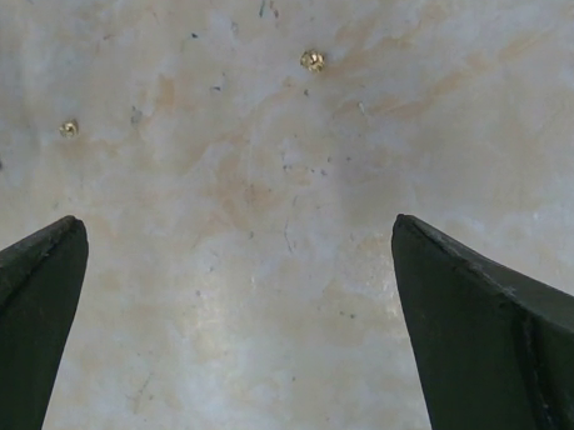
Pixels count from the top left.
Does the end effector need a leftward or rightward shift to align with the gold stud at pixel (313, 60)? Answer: The gold stud at pixel (313, 60)? right.
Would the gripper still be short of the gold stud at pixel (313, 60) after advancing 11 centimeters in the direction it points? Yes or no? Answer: yes
